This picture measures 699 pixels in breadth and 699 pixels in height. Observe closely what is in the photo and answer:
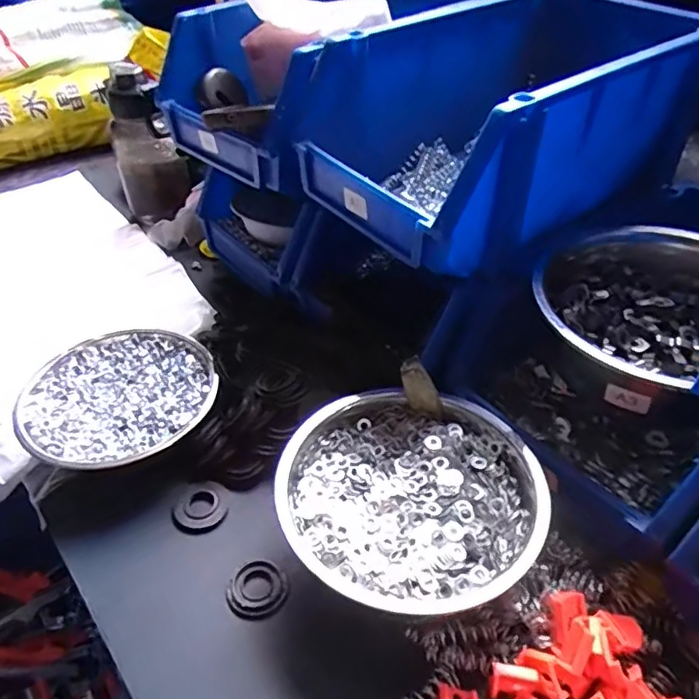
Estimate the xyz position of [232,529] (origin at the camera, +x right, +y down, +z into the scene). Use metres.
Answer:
(-0.095, 0.146, 0.466)

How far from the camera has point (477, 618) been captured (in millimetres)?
393

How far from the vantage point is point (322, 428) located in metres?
0.468

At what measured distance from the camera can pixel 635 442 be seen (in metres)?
0.478

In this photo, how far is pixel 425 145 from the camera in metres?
0.604

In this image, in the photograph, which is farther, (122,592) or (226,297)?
(226,297)

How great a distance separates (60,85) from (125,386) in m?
0.787

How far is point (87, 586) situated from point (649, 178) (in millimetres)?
610

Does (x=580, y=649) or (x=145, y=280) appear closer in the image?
(x=580, y=649)

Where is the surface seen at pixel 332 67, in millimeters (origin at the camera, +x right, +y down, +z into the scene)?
(-14, -244, 497)

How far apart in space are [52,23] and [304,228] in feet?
3.464

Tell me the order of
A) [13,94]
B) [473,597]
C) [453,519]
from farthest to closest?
[13,94] → [453,519] → [473,597]

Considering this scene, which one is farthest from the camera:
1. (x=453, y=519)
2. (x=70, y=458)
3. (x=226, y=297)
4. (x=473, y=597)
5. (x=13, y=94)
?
(x=13, y=94)

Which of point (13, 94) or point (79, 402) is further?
point (13, 94)

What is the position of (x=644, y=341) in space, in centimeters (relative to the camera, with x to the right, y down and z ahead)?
(24.1, -0.7, 47.0)

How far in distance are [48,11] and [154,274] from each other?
85.2 cm

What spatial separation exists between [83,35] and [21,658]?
3.772 ft

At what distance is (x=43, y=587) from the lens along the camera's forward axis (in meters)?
0.888

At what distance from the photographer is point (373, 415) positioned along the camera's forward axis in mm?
482

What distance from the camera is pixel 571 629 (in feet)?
1.200

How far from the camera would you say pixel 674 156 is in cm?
56.0

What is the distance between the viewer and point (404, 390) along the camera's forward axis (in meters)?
0.472

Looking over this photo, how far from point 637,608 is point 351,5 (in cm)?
58.7
